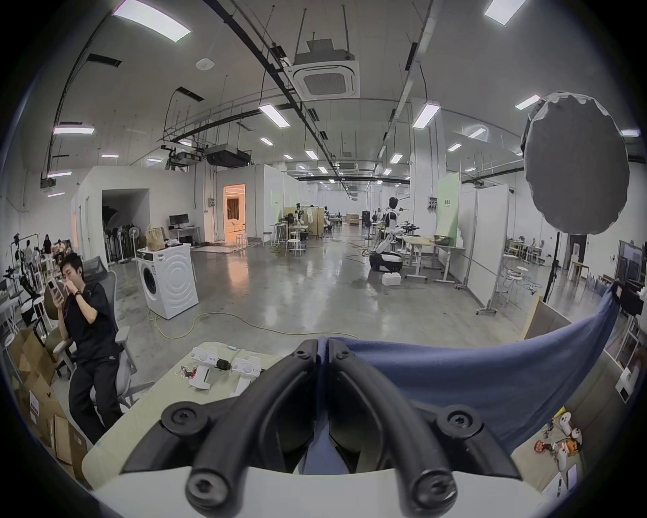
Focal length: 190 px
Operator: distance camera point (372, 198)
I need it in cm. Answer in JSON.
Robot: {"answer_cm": 653}
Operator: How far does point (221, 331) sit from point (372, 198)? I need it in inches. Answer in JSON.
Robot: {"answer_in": 248}
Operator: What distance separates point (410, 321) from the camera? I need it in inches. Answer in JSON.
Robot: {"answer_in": 83}
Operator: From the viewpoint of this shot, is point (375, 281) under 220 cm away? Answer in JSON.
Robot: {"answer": false}
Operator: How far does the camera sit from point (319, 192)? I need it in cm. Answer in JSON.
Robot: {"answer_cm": 701}
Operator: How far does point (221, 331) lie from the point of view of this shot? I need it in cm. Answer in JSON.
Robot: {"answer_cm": 178}
